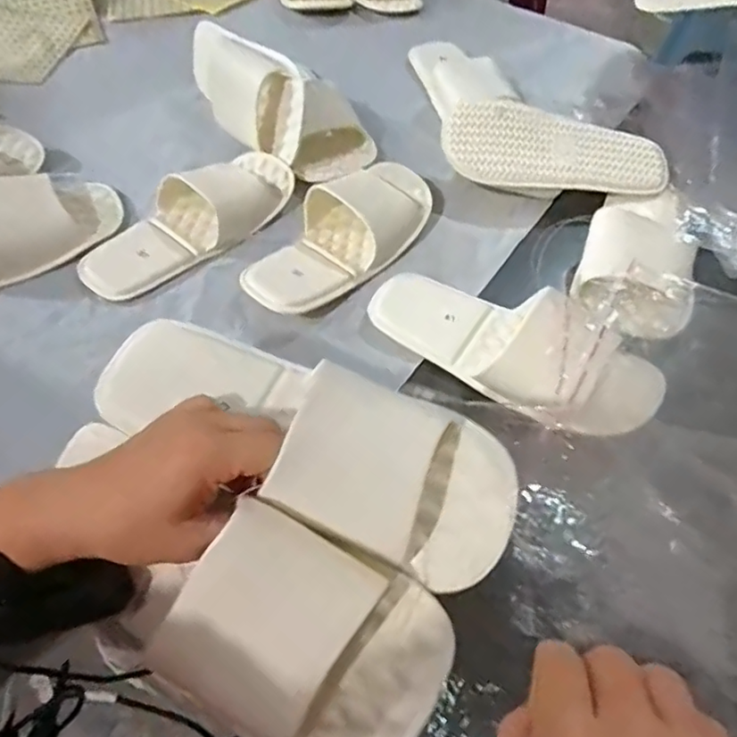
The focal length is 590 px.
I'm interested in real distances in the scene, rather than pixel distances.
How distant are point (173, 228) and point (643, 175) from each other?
50.0 centimetres

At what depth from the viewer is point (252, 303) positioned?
1.784 ft

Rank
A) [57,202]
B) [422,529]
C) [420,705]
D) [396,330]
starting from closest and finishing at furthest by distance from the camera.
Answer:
[420,705], [422,529], [396,330], [57,202]

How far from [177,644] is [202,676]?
0.020 m

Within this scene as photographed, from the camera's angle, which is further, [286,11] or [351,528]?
[286,11]

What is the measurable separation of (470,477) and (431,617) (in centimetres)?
8.3

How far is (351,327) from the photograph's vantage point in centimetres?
54.3

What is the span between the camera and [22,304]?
0.518 meters

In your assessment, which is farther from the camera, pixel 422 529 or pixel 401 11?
pixel 401 11

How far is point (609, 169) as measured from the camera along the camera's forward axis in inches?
25.36

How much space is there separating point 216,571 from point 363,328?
11.88 inches

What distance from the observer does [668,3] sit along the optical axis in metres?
0.742

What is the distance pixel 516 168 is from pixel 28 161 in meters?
0.534

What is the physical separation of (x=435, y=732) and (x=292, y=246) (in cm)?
42.5

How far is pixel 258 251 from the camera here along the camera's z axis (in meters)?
0.584

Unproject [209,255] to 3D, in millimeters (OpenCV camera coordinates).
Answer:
(-157, -111, 576)

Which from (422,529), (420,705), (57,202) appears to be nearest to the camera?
(420,705)

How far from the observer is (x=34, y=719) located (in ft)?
1.516

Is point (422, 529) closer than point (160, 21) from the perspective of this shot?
Yes

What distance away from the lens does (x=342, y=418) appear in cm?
31.9

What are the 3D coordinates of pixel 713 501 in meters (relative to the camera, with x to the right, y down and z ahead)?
(0.237, 0.092, 0.408)

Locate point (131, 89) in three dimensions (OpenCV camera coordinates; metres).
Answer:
(-0.321, -0.377, 0.795)

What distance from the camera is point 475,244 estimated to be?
23.91 inches
